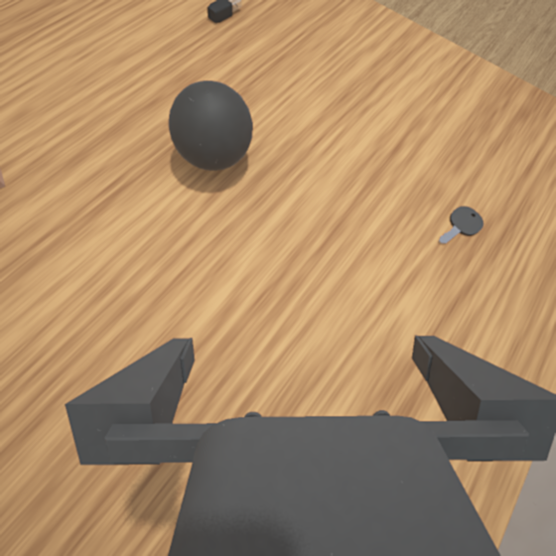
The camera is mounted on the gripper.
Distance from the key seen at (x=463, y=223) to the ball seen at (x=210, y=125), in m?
0.223
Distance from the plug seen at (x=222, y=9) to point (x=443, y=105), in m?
0.253
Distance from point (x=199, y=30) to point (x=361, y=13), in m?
0.192
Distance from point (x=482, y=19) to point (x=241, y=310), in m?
1.967
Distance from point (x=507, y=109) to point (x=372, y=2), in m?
0.207
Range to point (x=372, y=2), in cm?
43.8
